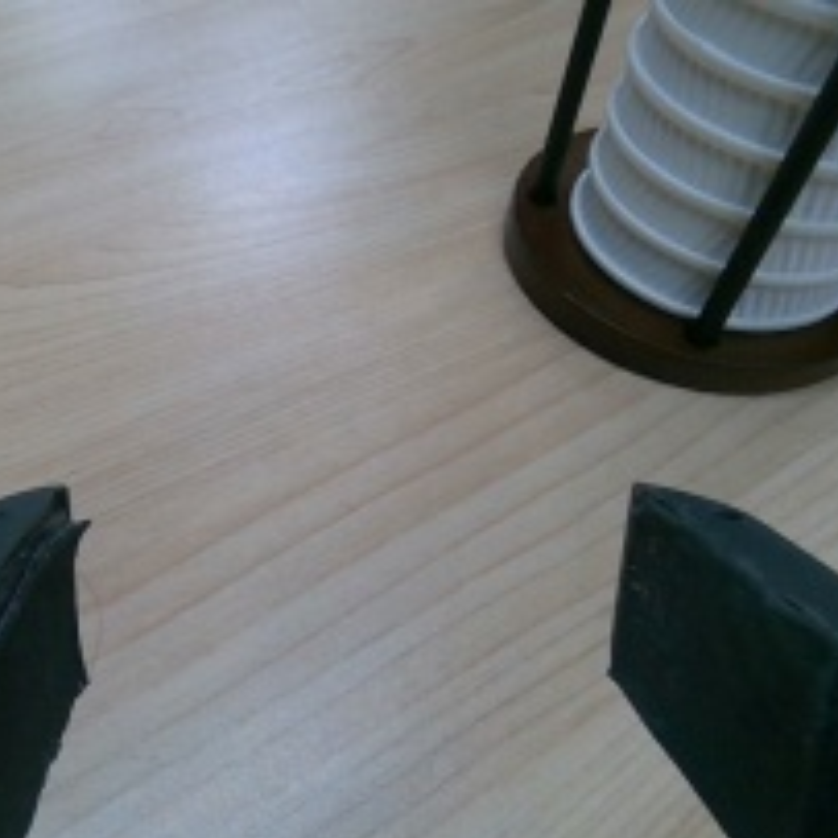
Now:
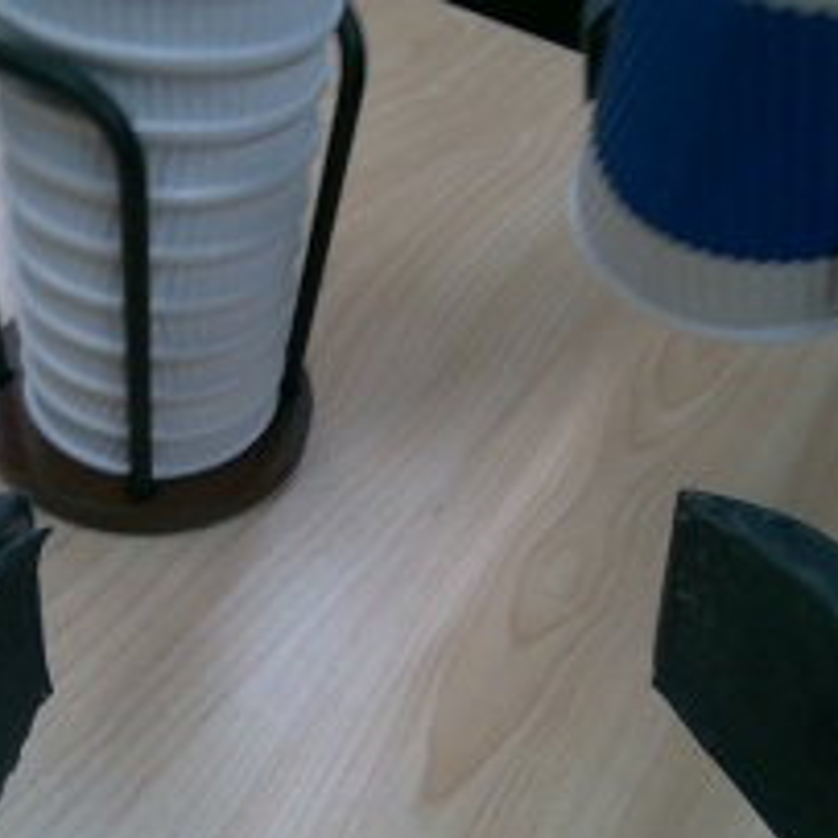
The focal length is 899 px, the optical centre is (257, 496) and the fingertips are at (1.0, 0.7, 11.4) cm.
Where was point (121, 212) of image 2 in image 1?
out of view
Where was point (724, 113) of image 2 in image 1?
out of view
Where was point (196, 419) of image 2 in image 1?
[802, 262]
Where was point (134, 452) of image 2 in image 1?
[714, 290]
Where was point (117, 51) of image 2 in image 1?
out of view
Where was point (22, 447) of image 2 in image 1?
[566, 269]
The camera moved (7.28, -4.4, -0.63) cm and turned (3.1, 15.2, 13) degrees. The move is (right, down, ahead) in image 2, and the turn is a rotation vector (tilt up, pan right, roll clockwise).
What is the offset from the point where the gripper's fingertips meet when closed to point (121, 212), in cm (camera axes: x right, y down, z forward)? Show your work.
Same point in image 1: out of view, so can't triangulate
Estimated depth: about 18.7 cm
Right of the camera = (x - centre x) * depth / focal length = (121 - 257) * 18.7 / 899 = -2.8 cm
Down from the camera = (y - centre y) * depth / focal length = (212 - 496) * 18.7 / 899 = -5.9 cm
From the fingertips = (right, down, depth) - fingertips = (-2.8, -5.9, 18.7) - (1.0, 0.7, 11.4) = (-3.8, -6.6, 7.3) cm
Would the fingertips close on that exact spot? no
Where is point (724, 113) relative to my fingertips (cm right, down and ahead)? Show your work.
Same point in image 1: out of view, so can't triangulate
Estimated depth: about 15.0 cm
Right of the camera: about 7.9 cm
Down from the camera: about -6.5 cm
From the fingertips = (right, down, depth) - fingertips = (7.9, -6.5, 15.0) - (1.0, 0.7, 11.4) = (6.9, -7.2, 3.6) cm
Would the fingertips close on that exact spot? no
